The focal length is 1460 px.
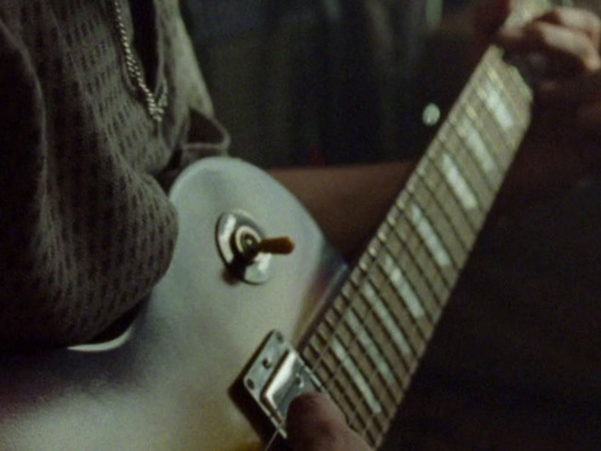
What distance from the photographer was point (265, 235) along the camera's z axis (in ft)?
2.89

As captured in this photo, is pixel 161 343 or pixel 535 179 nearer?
pixel 161 343

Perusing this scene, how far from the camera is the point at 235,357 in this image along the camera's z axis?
2.62ft

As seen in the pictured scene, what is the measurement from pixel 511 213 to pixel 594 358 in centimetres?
61

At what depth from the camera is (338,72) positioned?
1976 millimetres

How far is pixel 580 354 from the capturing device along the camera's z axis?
5.87 ft

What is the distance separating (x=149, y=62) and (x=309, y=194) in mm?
318

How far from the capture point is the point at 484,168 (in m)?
1.11

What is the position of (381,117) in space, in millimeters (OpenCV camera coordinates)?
(111, -147, 1983)

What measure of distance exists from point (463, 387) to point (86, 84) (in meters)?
1.32

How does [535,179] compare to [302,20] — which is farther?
[302,20]

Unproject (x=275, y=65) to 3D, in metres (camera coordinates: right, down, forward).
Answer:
(-0.03, -0.21, 1.97)

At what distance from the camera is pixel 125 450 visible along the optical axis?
70 centimetres

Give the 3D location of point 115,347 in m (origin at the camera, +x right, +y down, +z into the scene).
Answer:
(-0.09, 0.06, 0.73)

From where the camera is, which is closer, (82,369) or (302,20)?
(82,369)

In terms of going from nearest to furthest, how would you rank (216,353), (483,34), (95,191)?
1. (95,191)
2. (216,353)
3. (483,34)

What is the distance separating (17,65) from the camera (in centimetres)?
54

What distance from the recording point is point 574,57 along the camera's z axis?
1.18 metres

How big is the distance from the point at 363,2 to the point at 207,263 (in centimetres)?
122

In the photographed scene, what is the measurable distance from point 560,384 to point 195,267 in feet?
3.56

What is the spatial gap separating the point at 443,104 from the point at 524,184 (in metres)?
0.55

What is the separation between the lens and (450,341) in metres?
1.88

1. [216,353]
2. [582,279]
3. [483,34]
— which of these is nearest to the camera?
[216,353]
